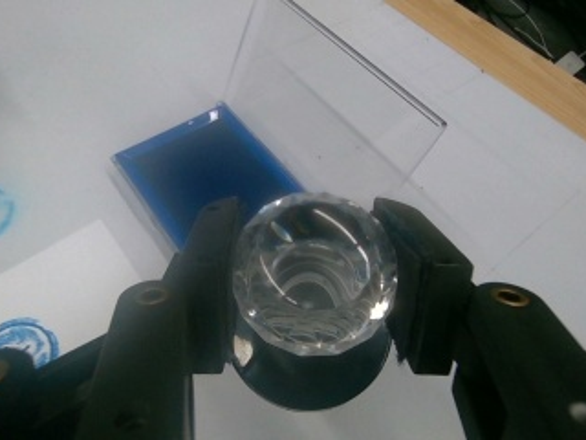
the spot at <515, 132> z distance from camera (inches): 12.4
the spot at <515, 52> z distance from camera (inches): 15.9
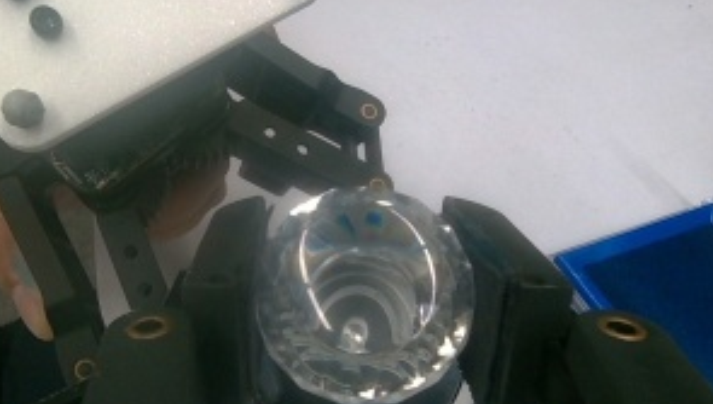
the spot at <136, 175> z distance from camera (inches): 4.9
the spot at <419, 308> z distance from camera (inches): 3.3
